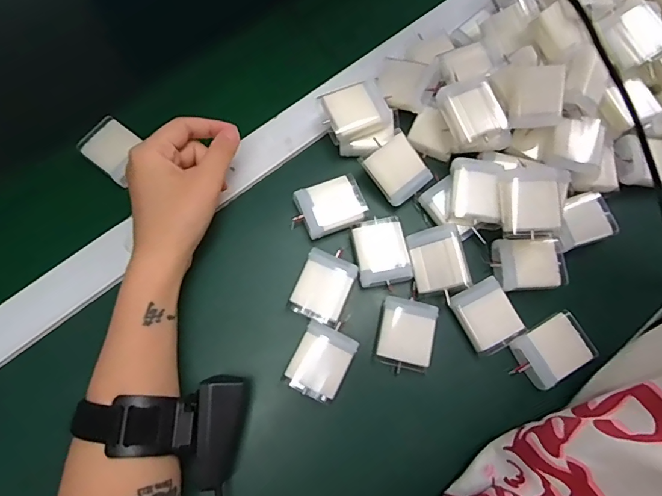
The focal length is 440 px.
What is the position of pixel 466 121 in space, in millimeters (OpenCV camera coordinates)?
(106, -99, 348)

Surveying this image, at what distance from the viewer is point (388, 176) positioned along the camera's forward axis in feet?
1.180

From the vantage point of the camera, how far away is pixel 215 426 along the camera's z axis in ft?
0.979

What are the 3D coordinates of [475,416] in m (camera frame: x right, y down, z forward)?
(0.110, 0.128, 0.338)

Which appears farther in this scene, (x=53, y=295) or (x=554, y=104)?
(x=53, y=295)

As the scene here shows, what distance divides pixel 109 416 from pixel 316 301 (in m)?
0.157

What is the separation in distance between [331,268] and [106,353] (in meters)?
0.167

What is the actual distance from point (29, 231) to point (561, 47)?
727 mm

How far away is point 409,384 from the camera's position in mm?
347

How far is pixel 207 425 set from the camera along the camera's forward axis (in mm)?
295

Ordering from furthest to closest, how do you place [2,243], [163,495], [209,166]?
[2,243]
[209,166]
[163,495]

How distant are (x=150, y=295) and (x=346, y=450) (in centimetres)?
18.7

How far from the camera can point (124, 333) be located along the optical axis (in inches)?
11.46

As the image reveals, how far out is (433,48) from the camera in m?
0.412

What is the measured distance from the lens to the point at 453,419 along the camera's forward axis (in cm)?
33.9

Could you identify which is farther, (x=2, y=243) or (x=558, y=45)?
(x=2, y=243)

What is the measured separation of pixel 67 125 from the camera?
712 mm

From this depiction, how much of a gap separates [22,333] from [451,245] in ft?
2.823

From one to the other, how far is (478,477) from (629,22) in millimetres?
406

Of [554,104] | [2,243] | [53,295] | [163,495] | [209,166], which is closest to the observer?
[163,495]

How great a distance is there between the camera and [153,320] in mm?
295

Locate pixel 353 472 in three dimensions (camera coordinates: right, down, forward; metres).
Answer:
(0.017, 0.170, 0.337)
